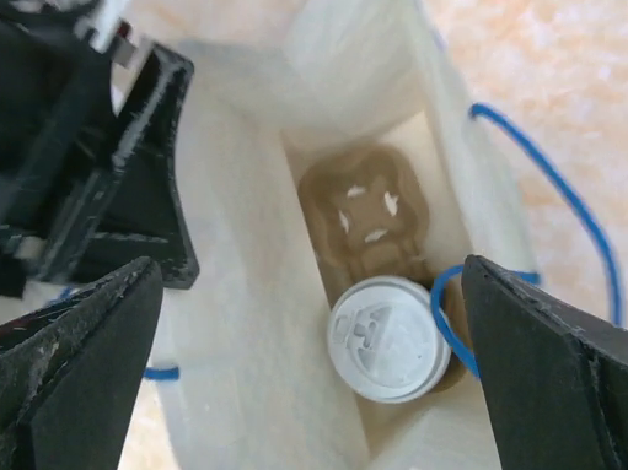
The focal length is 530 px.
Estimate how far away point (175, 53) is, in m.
0.203
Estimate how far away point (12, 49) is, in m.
0.183
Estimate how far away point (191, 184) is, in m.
0.309
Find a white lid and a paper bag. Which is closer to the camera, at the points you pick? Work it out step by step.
White lid: pixel (388, 349), depth ≈ 38.0 cm
Paper bag: pixel (232, 420), depth ≈ 28.0 cm
Compare the depths: 28.0 < 38.0
Answer: paper bag
